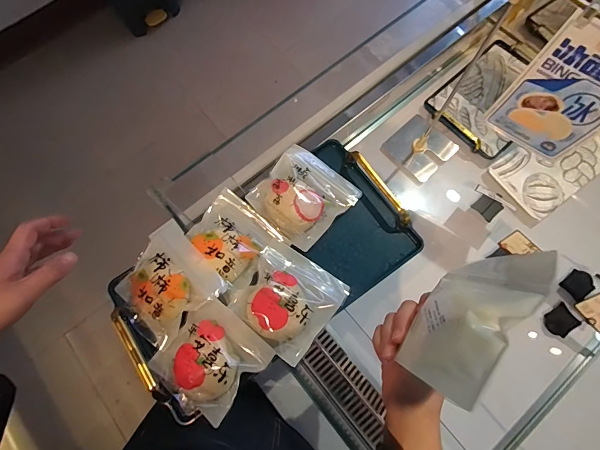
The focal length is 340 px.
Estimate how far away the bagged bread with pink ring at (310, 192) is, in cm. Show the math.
Endpoints: (271, 169), (332, 223)
True size ~ 11.8 cm
Size in pixels = sqrt((332 - 271)**2 + (223 - 169)**2) = 81 px
Depth = focal length * true size / size in pixels = 340 * 11.8 / 81 = 49.5 cm
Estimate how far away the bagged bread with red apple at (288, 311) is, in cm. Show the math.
Endpoints: (312, 262), (258, 335)
True size ~ 12.0 cm
Size in pixels = sqrt((312 - 258)**2 + (335 - 262)**2) = 91 px
Depth = focal length * true size / size in pixels = 340 * 12.0 / 91 = 44.8 cm
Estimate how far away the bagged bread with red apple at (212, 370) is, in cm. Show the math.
Endpoints: (242, 320), (182, 395)
True size ~ 12.0 cm
Size in pixels = sqrt((242 - 182)**2 + (395 - 320)**2) = 96 px
Depth = focal length * true size / size in pixels = 340 * 12.0 / 96 = 42.5 cm
